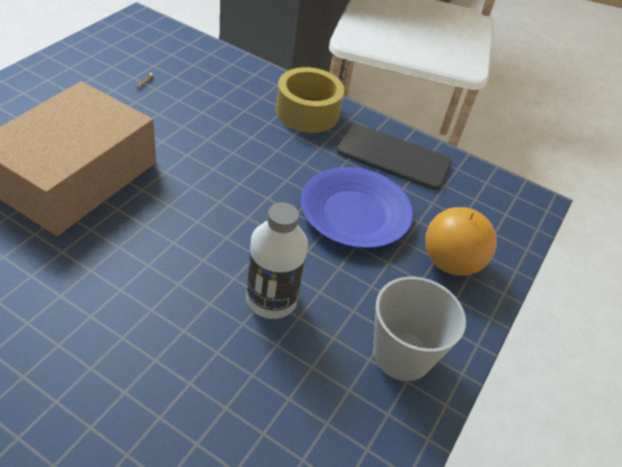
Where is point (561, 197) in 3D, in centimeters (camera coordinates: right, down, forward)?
(35.6, -5.2, 89.9)

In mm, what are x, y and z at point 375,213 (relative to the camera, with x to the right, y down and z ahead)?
(85, -26, 821)

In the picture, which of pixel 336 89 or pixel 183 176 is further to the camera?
pixel 336 89

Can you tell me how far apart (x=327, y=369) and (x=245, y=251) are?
0.597ft

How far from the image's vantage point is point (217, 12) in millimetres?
2657

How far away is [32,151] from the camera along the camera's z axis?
718 mm

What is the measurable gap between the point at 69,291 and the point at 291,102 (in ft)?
1.35

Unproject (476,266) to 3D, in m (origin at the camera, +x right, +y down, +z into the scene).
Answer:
(0.192, 0.038, 0.730)

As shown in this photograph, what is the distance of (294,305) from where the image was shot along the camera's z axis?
70.0 cm

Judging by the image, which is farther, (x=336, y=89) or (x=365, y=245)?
(x=336, y=89)

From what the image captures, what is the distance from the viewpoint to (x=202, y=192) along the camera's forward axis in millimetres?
813

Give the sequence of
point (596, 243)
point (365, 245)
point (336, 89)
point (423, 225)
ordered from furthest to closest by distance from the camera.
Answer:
point (596, 243) → point (336, 89) → point (423, 225) → point (365, 245)

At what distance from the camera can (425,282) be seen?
2.146 ft

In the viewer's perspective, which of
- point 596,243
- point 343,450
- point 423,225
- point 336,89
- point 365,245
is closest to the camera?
point 343,450

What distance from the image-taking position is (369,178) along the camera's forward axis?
852 millimetres

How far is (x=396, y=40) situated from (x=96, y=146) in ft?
3.98

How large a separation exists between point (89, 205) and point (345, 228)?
0.32 meters

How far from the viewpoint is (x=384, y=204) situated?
83.2cm

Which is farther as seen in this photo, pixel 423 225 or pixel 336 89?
pixel 336 89

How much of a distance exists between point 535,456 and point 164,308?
1115mm

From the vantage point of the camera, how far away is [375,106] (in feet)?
7.63

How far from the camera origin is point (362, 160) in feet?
2.91

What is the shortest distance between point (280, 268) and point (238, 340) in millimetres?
100
